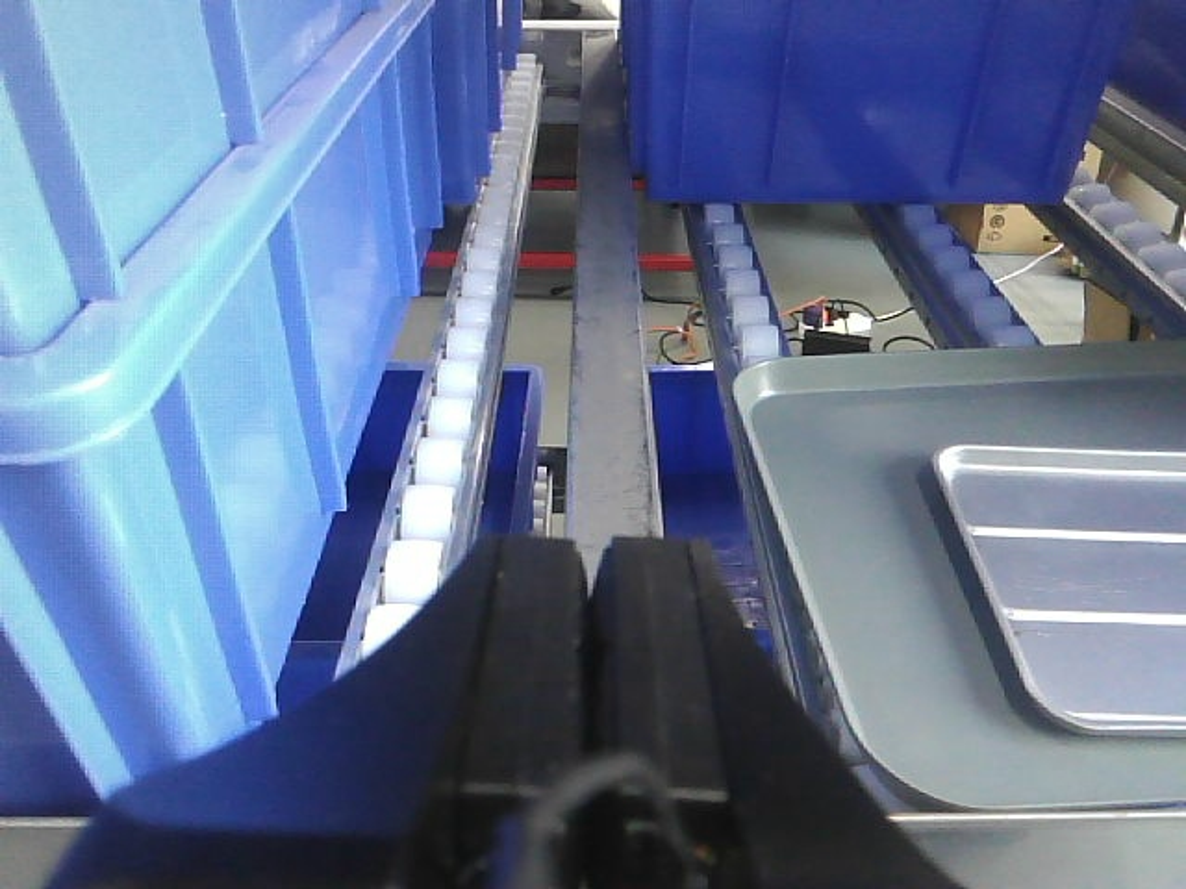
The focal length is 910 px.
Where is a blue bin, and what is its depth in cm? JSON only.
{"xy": [764, 100], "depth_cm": 59.7}
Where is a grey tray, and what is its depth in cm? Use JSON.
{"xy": [845, 430], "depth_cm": 42.7}
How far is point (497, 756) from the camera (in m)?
0.073
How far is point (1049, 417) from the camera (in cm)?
43.9
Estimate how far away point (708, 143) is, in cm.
61.9
